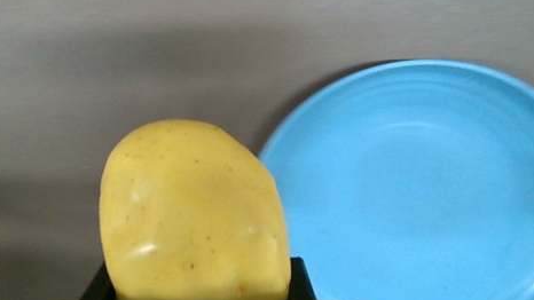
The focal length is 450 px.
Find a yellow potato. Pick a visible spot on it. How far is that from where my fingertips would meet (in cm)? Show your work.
Where the fingertips would meet: pixel (204, 277), depth ≈ 16.4 cm
Yellow potato: pixel (193, 229), depth ≈ 12.5 cm
Forward = object depth - fingertip depth = 12.5 - 16.4 = -3.9 cm
Right of the fingertips ≈ -0.1 cm
Down from the fingertips ≈ -2.8 cm
Distance = √(forward² + right² + down²) = √((-3.9)² + (-0.1)² + (-2.8)²) = 4.8 cm
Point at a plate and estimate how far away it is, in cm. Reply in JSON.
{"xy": [438, 182], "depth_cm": 26.3}
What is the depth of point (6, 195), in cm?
32.1
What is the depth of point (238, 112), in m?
0.281
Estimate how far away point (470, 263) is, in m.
0.270
